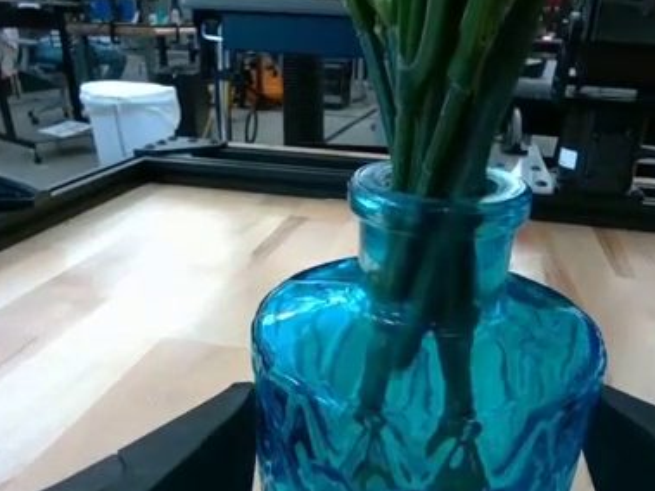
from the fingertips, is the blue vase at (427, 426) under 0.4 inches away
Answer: Nope.
